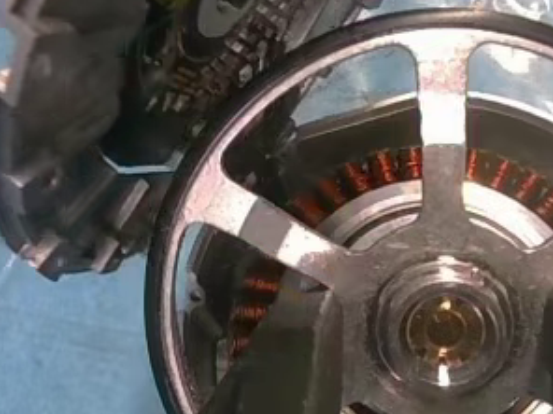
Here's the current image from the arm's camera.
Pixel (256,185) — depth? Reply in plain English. Around 106 millimeters.
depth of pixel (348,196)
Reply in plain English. Roughly 109 millimeters.
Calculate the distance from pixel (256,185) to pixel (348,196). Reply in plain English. That's roughly 14 millimeters.
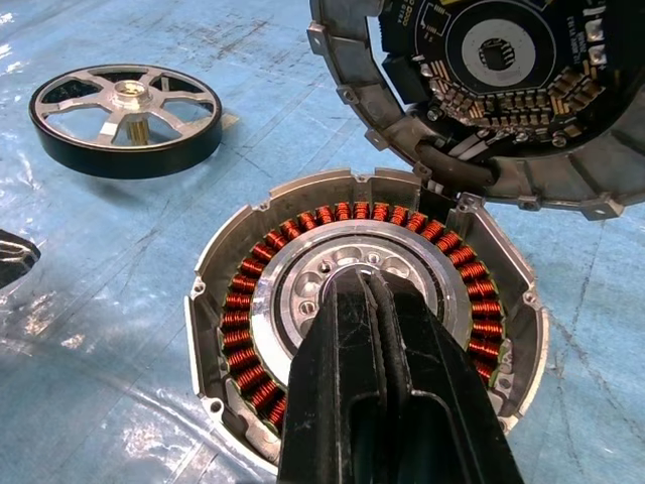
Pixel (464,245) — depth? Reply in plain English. Around 126 millimeters.
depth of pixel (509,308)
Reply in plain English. Roughly 112 millimeters.
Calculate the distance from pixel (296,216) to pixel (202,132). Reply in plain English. That's roughly 82 millimeters.
